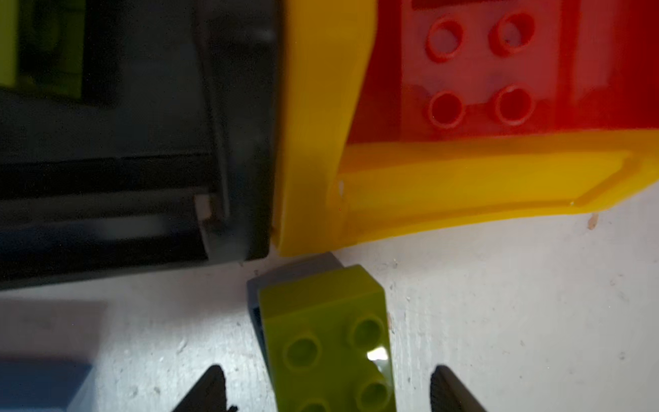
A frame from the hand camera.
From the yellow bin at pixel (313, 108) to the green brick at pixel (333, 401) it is 7.0 centimetres.
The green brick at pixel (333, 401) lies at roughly 8.6 centimetres from the camera.
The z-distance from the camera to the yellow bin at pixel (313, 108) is 4.7 centimetres.
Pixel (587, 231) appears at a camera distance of 16.2 centimetres.
